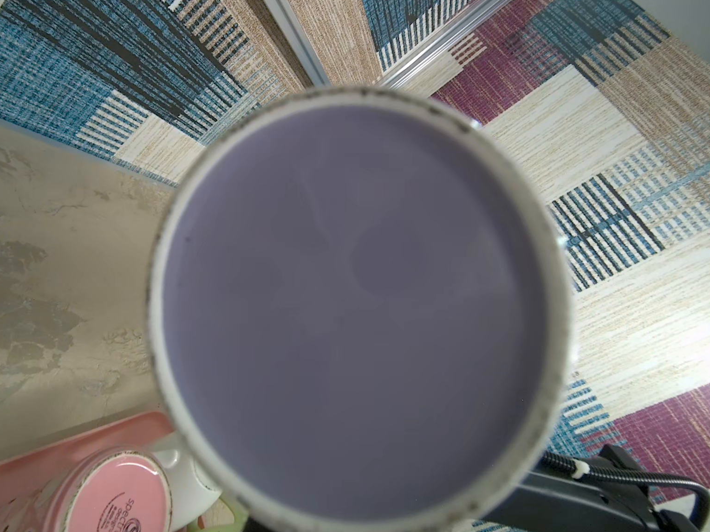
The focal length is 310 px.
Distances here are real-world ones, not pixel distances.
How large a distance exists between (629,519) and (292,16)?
0.68 m

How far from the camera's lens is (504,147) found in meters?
0.70

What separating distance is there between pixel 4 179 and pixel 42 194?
0.128ft

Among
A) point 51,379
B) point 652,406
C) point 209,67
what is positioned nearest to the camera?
point 51,379

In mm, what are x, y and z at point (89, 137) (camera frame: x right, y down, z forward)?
(-449, -203, 465)

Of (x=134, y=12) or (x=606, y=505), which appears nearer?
(x=606, y=505)

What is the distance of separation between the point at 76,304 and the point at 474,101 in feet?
2.66

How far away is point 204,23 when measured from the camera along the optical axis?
43.7cm

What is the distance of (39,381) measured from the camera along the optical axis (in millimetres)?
265

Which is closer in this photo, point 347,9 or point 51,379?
point 51,379

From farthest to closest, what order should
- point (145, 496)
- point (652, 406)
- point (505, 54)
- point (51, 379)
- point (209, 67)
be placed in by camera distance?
point (505, 54), point (652, 406), point (209, 67), point (51, 379), point (145, 496)

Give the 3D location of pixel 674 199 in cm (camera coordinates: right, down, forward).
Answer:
(54.7, -10.9, 62.6)

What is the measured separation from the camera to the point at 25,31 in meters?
0.32

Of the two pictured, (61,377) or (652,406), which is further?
(652,406)

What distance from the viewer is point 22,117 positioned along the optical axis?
0.38 meters

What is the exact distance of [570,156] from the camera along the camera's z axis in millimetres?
672

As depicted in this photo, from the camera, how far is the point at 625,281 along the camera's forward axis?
25.05 inches

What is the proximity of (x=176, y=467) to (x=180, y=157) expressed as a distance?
561 mm

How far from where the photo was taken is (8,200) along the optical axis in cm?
31.1

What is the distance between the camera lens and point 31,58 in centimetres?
34.2

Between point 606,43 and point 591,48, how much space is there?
0.02 metres

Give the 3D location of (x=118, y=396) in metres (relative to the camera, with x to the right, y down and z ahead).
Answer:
(-0.273, 0.141, 0.328)

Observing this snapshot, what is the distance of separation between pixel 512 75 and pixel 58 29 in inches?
31.60
